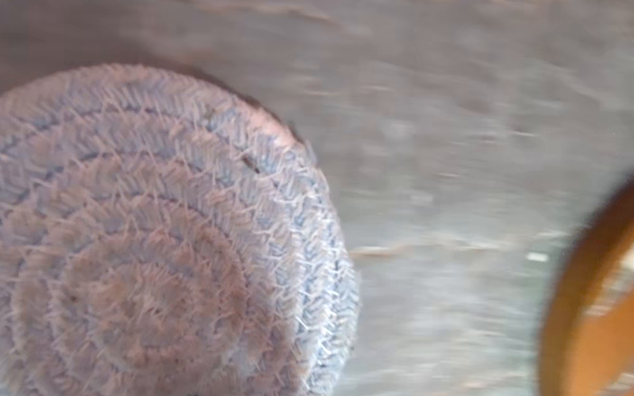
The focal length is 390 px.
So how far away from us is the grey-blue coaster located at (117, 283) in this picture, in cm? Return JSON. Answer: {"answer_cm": 7.8}
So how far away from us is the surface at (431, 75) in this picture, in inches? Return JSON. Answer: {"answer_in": 4.5}
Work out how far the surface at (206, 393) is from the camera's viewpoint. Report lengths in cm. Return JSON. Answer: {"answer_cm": 9.2}
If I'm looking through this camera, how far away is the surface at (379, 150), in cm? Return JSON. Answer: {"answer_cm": 11.2}
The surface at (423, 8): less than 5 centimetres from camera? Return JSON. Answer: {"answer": false}
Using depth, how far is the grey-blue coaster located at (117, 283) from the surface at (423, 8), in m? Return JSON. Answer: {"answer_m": 0.099}
